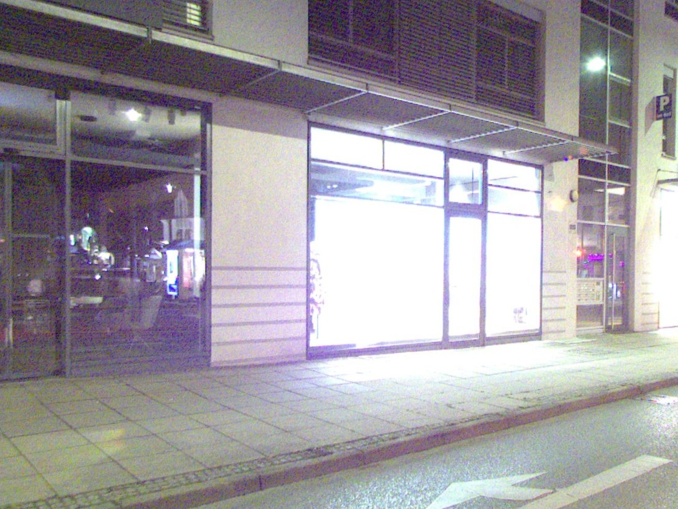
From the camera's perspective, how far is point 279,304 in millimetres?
9364

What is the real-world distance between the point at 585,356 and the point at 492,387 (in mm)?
3671

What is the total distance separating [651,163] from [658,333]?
4258 millimetres

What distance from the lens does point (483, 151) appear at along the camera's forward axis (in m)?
12.3

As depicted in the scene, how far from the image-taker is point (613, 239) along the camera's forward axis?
647 inches

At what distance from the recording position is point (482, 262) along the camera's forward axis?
478 inches

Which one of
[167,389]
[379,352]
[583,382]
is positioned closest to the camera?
[167,389]

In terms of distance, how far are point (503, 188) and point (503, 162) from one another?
67.6 inches

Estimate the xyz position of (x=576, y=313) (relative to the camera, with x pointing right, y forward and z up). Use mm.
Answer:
(6396, 17192, -1536)

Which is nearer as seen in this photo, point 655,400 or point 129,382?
point 129,382

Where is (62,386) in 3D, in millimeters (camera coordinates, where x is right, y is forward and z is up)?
(-3048, 7022, -1403)

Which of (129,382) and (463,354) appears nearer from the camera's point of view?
(129,382)

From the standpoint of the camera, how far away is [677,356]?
11.0 metres

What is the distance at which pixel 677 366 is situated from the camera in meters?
9.81

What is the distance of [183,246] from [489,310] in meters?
6.41

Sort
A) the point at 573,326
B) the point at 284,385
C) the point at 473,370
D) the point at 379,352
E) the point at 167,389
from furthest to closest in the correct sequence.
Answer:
the point at 573,326 > the point at 379,352 > the point at 473,370 > the point at 284,385 > the point at 167,389

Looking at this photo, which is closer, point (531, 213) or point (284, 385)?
point (284, 385)

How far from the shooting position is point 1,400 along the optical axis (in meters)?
6.26

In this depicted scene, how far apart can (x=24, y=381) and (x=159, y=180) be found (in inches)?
233

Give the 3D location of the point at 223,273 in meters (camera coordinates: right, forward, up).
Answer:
(-1.59, 8.81, -0.25)

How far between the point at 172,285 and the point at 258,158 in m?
3.20

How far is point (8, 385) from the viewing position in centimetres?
686

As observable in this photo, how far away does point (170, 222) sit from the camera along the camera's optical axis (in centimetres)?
1185
